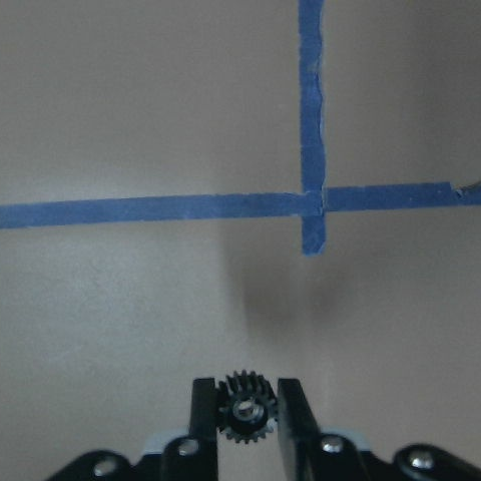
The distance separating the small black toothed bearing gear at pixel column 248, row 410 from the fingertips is 3mm.
